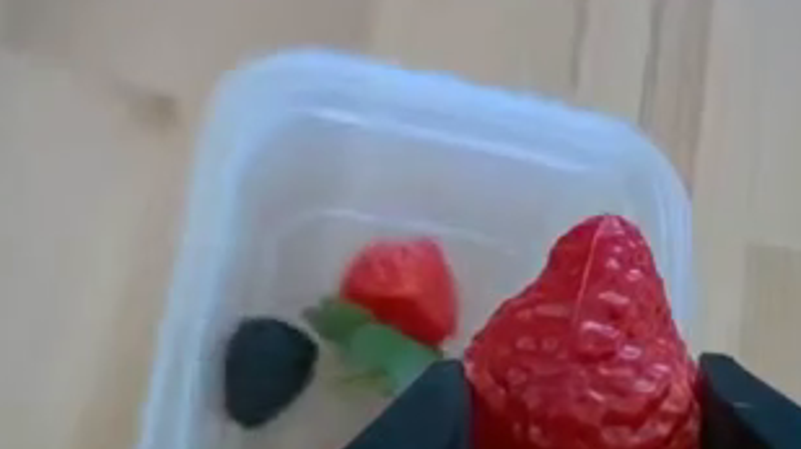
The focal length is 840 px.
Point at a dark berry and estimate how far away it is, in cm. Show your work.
Position in the image: (270, 372)
Edge pixels: (270, 317), (270, 419)
Span in pixels = 419 - 317 = 102 px
Actual span ≈ 2.6 cm
Distance = focal length · actual span / span in pixels = 840 · 2.6 / 102 = 21.4 cm
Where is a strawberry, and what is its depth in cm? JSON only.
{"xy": [584, 364], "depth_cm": 9.7}
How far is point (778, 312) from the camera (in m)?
0.289
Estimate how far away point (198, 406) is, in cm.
22.3
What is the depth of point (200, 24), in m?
0.245
